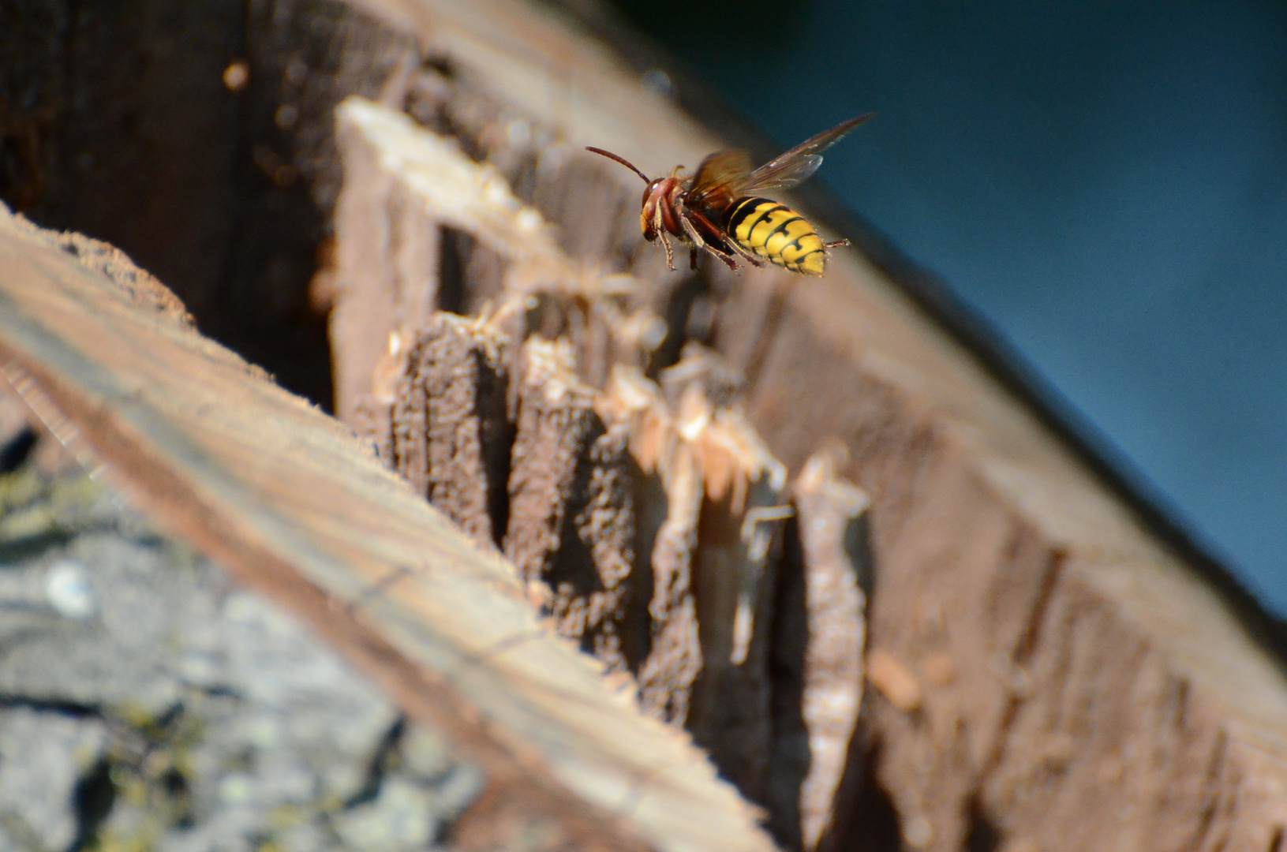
What's the range from the camera to the flying hornet?
14.9 centimeters
The flying hornet — real length?
2.6 centimeters
